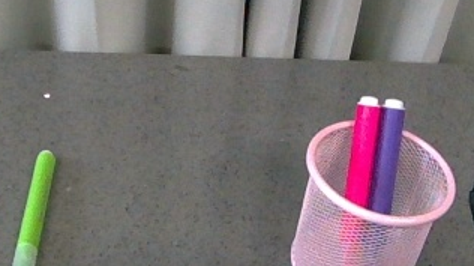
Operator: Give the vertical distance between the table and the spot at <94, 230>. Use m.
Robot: 0.000
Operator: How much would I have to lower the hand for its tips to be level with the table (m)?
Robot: 0.276
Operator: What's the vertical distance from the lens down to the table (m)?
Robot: 0.345
